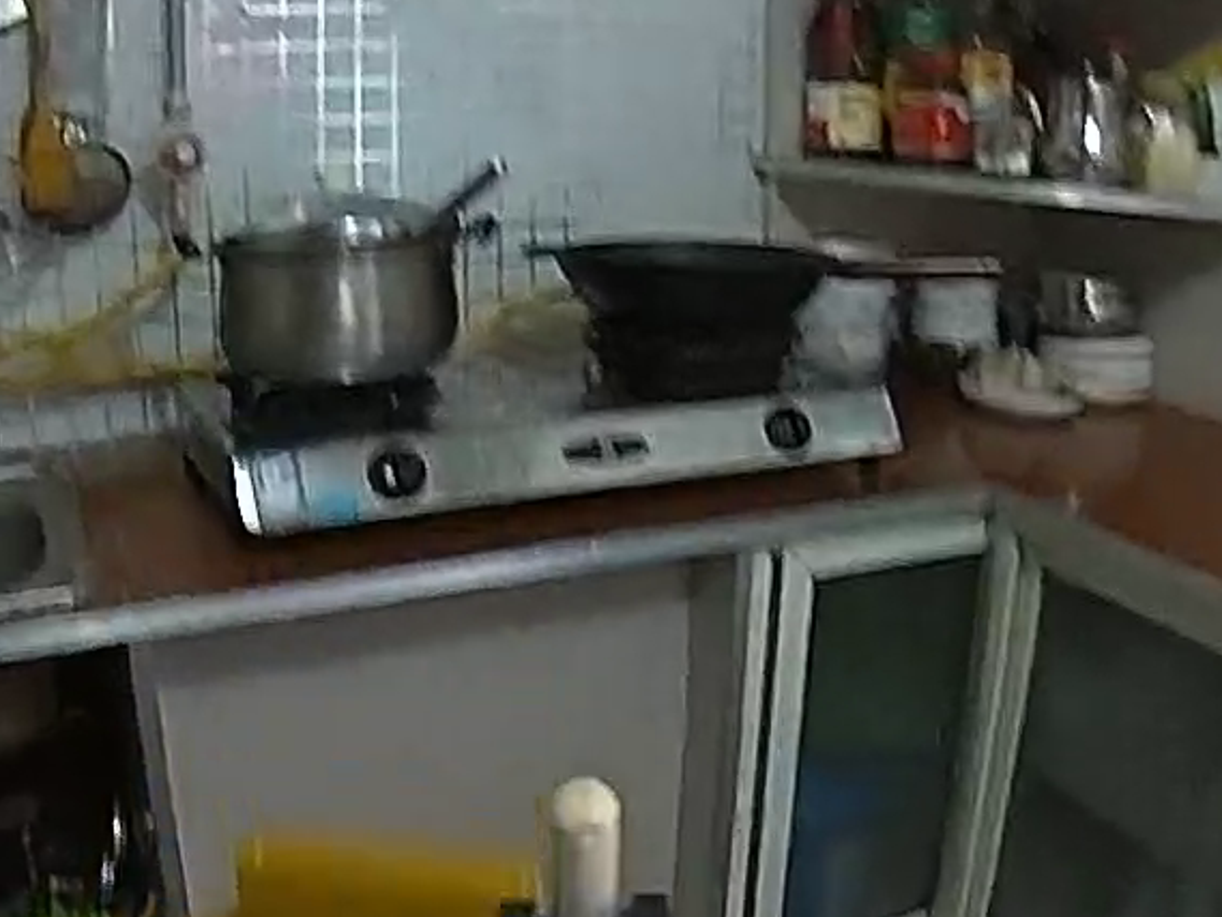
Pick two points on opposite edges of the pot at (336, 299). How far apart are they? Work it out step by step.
Real span: about 23.9 cm
Edge pixels: (217, 316), (456, 273)
Span in the image = sqrt((456 - 217)^2 + (316 - 273)^2) = 243 px
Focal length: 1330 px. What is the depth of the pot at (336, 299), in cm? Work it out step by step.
Distance from the camera = focal length * real span / span in the image = 1330 * 23.9 / 243 = 130.8 cm
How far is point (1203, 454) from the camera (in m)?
1.552
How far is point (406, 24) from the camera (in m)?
1.533
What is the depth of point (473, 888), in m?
0.429
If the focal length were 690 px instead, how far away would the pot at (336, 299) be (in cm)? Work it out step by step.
Distance from the camera = focal length * real span / span in the image = 690 * 23.9 / 243 = 67.9 cm
